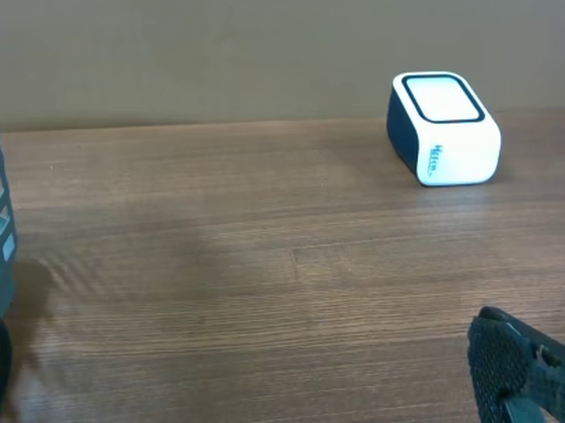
With respect to the fingers, the small white box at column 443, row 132 is located on the right.
Depth-wise, along the approach, the small white box lies in front of the fingers by 13.9 inches.
